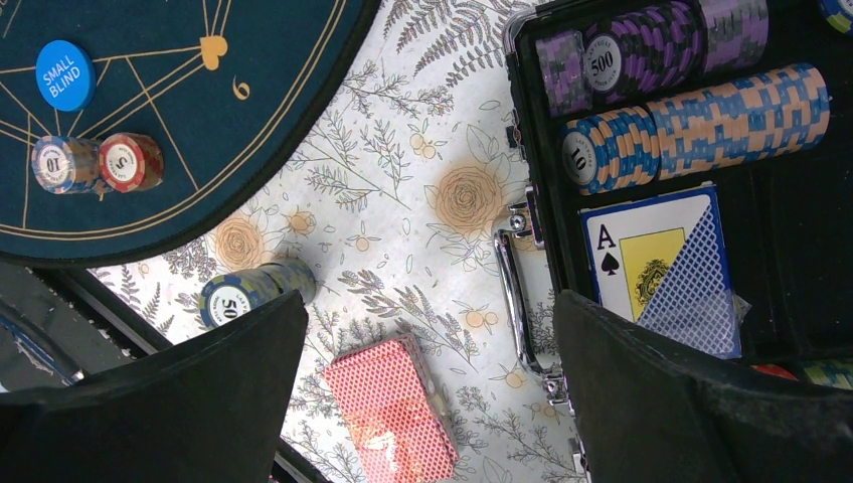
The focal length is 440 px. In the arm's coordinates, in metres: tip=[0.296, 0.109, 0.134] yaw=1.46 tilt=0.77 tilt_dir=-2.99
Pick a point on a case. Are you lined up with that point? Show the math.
Case: pixel (786, 193)
Where the gripper would land if lowered vertically: (481, 247)
Offset right in the picture ≈ 0.155 m
Offset up in the picture ≈ 0.034 m
Picture right, in the arm's axes = (cos(yaw), sin(yaw)) = (cos(1.46), sin(1.46)) = (0.111, 0.994)
Picture up, in the arm's axes = (-sin(yaw), cos(yaw)) = (-0.994, 0.111)
Move = offset right × picture right + offset up × picture up = 0.155 × (0.111, 0.994) + 0.034 × (-0.994, 0.111) = (-0.017, 0.158) m
New position = tip + move = (0.296, 0.109) + (-0.017, 0.158) = (0.279, 0.267) m
Length of the move = √((-0.017)² + 0.158²) = 0.159 m
Lined up (within 0.02 m)? 0.159 ≥ 0.02, so no
